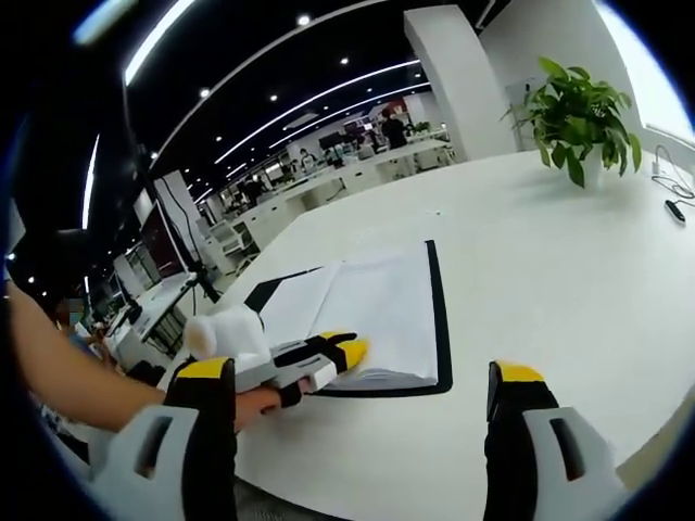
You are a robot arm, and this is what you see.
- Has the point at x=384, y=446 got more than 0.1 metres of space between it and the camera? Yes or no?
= Yes
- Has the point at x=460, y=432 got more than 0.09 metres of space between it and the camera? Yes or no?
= Yes
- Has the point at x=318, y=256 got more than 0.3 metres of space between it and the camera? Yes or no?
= Yes
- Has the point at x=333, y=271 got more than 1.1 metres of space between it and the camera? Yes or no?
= No
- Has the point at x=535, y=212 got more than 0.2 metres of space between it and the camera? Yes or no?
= Yes
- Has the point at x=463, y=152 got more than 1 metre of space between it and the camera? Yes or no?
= Yes
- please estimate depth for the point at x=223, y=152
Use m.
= 4.600
